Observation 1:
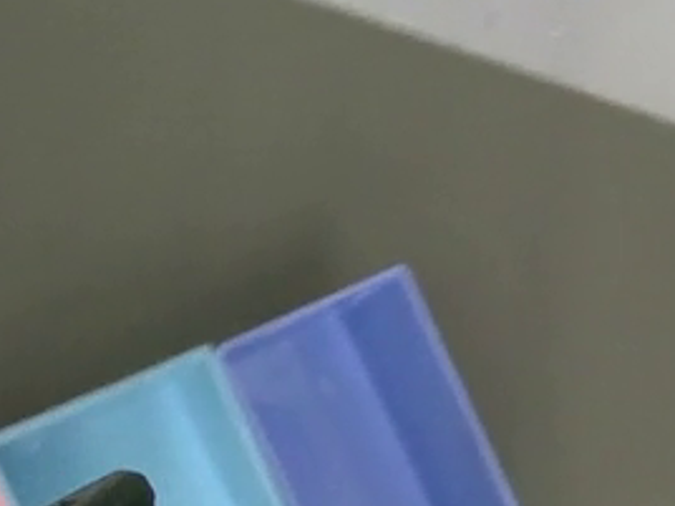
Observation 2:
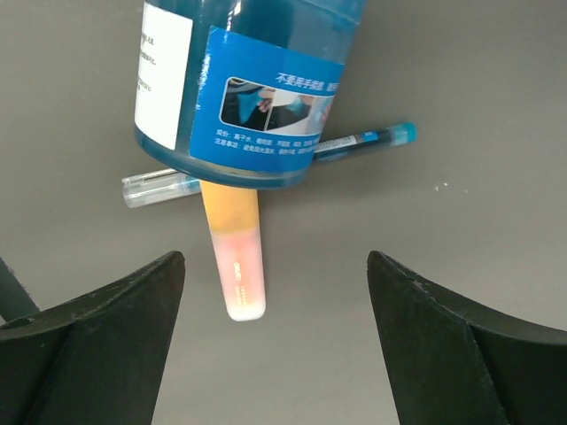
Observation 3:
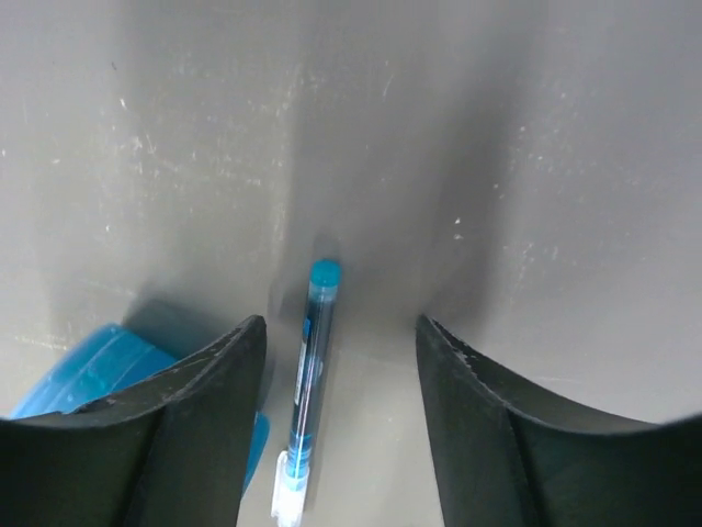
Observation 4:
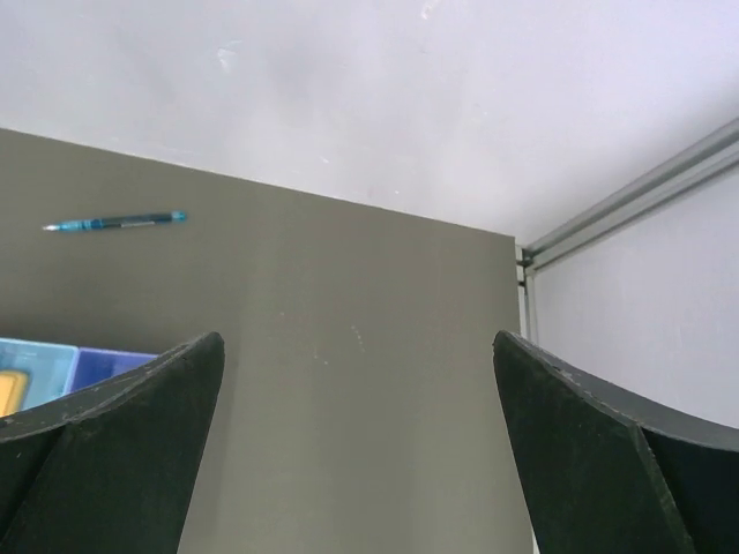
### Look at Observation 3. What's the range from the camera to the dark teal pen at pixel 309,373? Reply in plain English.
I'd say 16.1 cm.

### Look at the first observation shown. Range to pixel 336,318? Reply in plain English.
Maybe 41.0 cm.

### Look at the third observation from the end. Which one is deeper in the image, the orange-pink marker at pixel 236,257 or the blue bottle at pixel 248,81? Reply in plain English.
The orange-pink marker lies farther out.

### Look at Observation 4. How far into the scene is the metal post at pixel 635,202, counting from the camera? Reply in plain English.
47.4 cm from the camera.

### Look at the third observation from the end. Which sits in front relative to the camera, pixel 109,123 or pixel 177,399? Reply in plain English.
I'd say pixel 109,123.

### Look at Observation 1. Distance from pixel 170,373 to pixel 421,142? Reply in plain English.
They're about 17.0 cm apart.

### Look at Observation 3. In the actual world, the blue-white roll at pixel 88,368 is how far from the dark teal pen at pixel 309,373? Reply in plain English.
About 7.3 cm apart.

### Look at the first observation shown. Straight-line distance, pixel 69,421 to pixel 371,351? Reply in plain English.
Around 11.6 cm.

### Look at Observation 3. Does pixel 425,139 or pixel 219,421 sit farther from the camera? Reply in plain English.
Pixel 425,139, by depth.

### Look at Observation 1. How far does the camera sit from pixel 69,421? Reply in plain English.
35.1 cm, roughly.

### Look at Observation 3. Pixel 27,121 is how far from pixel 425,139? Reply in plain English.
Around 12.8 cm, point to point.

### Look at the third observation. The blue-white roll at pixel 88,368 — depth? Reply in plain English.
The blue-white roll at pixel 88,368 sits about 13.2 cm away.

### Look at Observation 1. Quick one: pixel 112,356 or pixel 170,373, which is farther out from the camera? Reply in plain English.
Pixel 112,356 is the more distant one.

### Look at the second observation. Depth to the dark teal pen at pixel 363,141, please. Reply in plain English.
Its depth is about 16.5 cm.

